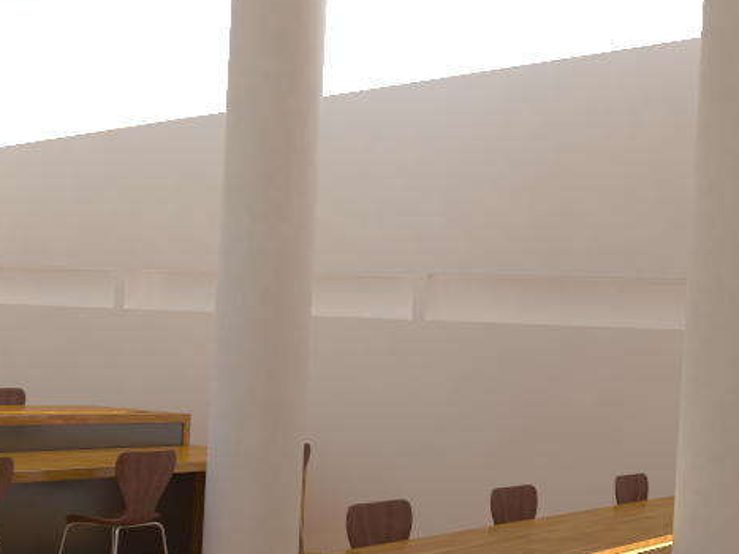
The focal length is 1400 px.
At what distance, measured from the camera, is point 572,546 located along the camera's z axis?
13.7 ft

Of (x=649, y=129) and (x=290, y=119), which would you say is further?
(x=649, y=129)

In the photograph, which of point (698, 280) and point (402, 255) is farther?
point (402, 255)

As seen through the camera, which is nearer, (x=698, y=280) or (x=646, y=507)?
(x=698, y=280)

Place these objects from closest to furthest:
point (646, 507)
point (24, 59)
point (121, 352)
point (646, 507)
point (121, 352)
point (24, 59)

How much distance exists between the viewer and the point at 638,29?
24.5 ft

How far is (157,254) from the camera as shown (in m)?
8.93

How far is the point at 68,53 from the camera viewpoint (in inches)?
378

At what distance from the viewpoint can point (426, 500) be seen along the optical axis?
776cm

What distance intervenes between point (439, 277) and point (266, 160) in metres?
2.06

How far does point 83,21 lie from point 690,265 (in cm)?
644

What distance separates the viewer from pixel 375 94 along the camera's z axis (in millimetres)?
8153

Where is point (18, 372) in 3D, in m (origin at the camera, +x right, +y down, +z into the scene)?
(-2.32, 0.64, 9.48)

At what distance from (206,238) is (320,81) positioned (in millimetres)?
2574

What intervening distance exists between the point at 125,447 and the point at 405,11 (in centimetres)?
294

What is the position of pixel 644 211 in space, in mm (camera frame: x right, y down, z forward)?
(1424, -340, 7220)

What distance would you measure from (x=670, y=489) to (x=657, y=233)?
1318 millimetres

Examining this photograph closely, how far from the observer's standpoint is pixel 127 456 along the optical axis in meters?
6.07

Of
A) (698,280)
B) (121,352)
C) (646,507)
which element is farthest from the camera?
(121,352)

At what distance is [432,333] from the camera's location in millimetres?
7830

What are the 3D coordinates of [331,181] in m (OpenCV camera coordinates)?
(-0.22, -0.55, 8.27)

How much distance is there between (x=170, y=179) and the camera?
891 centimetres

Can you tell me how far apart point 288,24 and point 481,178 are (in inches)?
73.9
